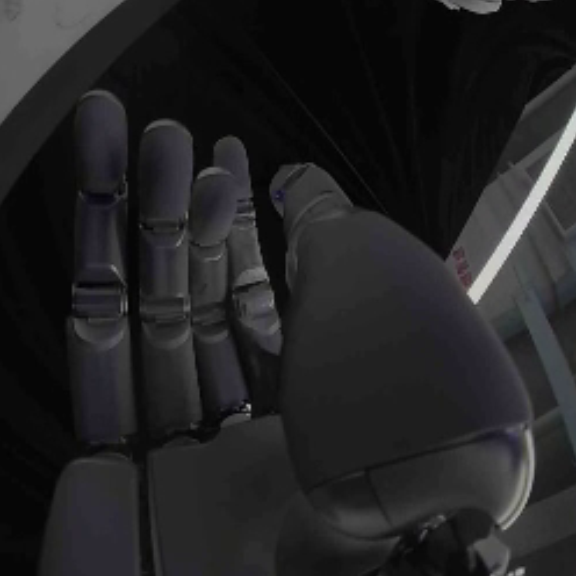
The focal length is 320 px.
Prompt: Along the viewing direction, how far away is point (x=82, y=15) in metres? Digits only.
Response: 0.17

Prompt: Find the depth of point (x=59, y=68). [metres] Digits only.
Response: 0.20

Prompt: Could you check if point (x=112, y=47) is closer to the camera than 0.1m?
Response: No.

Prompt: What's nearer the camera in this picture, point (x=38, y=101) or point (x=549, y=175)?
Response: point (x=38, y=101)

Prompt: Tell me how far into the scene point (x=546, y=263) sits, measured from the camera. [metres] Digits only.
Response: 1.56

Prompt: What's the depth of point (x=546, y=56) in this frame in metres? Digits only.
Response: 0.84

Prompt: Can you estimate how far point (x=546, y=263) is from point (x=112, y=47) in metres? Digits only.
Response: 2.25

